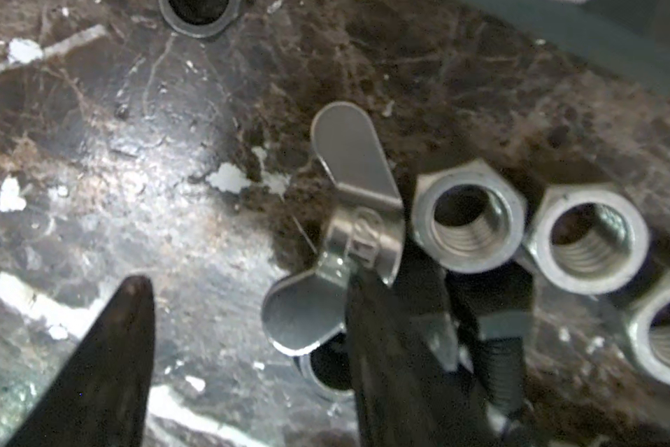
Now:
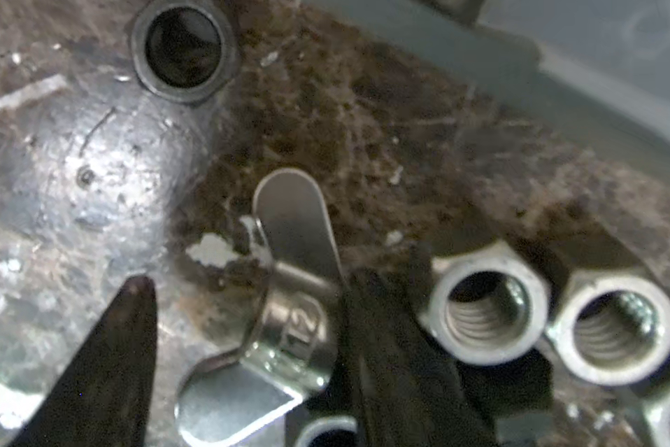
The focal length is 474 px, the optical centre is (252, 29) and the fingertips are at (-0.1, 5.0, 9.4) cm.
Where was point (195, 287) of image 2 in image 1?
[214, 211]
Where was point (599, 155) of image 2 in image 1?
[573, 86]
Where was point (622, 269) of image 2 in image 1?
[593, 184]
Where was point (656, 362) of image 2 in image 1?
[630, 272]
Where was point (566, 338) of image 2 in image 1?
[544, 249]
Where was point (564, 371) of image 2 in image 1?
[544, 282]
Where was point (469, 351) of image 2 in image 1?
[454, 261]
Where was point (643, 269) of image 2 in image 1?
[616, 188]
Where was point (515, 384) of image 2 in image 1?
[498, 291]
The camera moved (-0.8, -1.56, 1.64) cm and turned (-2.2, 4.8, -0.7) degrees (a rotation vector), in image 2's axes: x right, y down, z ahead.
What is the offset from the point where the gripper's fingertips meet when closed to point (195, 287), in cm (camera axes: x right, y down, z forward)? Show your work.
Match in image 1: (214, 211)
Lens distortion: small
Corrected for the turn = (214, 211) rotated by (2.2, -4.8, 0.7) degrees = (172, 191)
Shift in y = 191 - 287 = -96 px
Pixels from centre = 191 - 29 = 162 px
Depth = (focal length · move down - pixels from centre · move ahead) / shift = (474 · (-1.56) - 162 · 1.64) / (-96) = (-739.44 - 265.68) / (-96) = -1005.12 / (-96) = 10.5 cm
Right of the camera ≈ -1.3 cm
Down from the camera ≈ 5.4 cm
From the fingertips = (right, down, depth) - fingertips = (-1.3, 5.4, 10.5) - (-0.1, 5.0, 9.4) = (-1.2, 0.4, 1.1) cm
Between the fingers? maybe
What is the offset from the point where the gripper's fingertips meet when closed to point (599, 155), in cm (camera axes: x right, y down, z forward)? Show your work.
Match in image 1: (573, 86)
Lens distortion: small
Corrected for the turn = (573, 86) rotated by (2.2, -4.8, 0.7) degrees = (516, 69)
Shift in y = 69 - 155 = -86 px
Pixels from centre = 69 - 29 = 40 px
Depth = (focal length · move down - pixels from centre · move ahead) / shift = (474 · (-1.56) - 40 · 1.64) / (-86) = (-739.44 - 65.6) / (-86) = -805.04 / (-86) = 9.4 cm
Right of the camera ≈ 6.9 cm
Down from the camera ≈ 2.3 cm
From the fingertips = (right, down, depth) - fingertips = (6.9, 2.3, 9.4) - (-0.1, 5.0, 9.4) = (7.0, -2.7, 0.0) cm
Between the fingers? no
